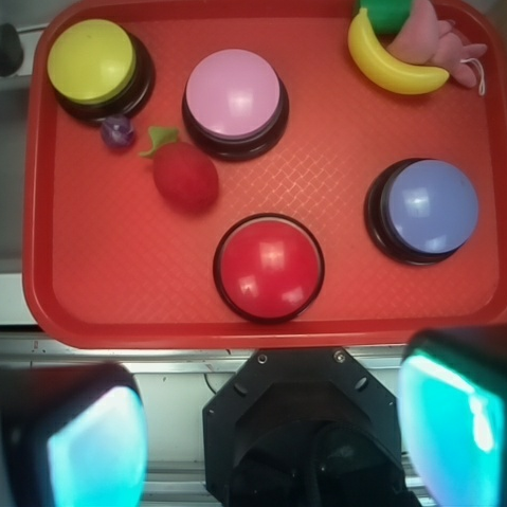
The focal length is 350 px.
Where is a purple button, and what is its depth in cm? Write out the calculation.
Location: (234, 86)
Endpoints: (195, 67), (270, 118)
Size in the image = √((270 − 195)² + (118 − 67)²) = 91 px
Real size ≈ 7.1 cm
Depth = focal length × real size / size in the image = 350 × 7.1 / 91 = 27.3 cm
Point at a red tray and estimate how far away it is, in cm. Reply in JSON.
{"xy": [119, 266], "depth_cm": 28.7}
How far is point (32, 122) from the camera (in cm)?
27.6
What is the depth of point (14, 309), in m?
0.286
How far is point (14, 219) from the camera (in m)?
0.290
